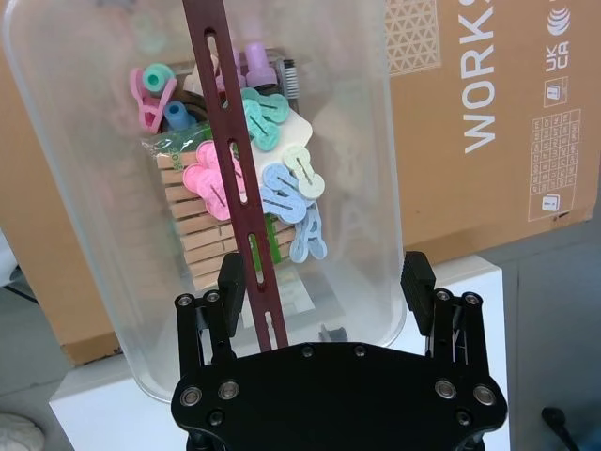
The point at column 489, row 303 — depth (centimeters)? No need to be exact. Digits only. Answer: 42
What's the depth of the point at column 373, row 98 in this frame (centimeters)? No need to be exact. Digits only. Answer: 22
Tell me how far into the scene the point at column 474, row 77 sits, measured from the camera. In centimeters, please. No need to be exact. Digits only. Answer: 38
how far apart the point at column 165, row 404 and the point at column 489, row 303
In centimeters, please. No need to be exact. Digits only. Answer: 38
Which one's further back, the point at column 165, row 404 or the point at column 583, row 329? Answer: point at column 583, row 329
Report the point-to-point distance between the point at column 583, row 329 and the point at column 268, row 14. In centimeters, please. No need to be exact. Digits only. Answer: 142
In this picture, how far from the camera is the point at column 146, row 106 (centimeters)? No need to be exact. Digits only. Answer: 31
